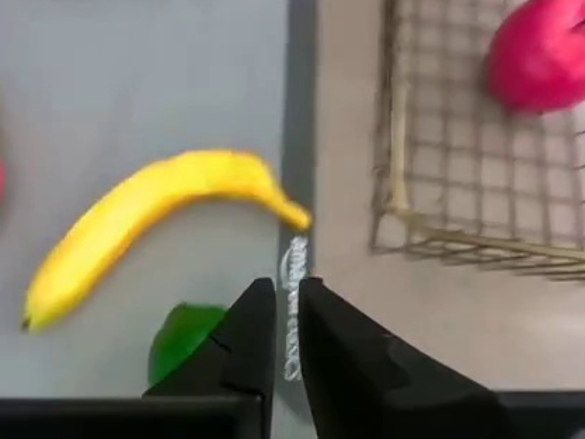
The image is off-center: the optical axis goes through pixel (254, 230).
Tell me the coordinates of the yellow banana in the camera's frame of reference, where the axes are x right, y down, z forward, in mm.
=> (-29, -32, 292)
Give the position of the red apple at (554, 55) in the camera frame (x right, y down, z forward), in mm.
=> (198, -110, 295)
